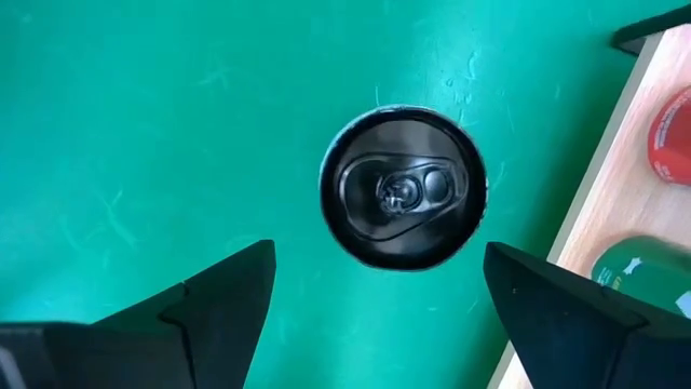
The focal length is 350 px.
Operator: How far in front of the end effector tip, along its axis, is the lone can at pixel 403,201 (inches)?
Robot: It's 0.5 inches.
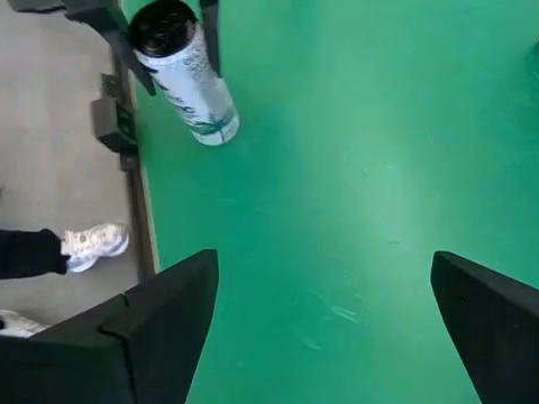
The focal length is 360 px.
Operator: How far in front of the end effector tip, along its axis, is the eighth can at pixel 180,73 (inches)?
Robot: It's 8.7 inches.
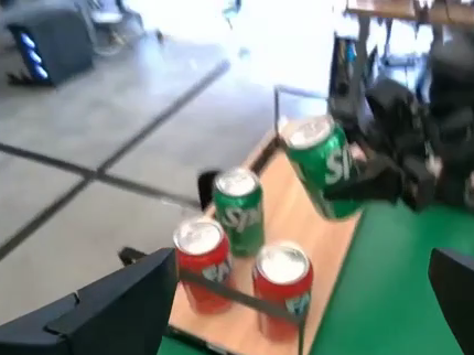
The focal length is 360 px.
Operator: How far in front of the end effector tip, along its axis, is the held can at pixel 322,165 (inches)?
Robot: It's 11.1 inches.
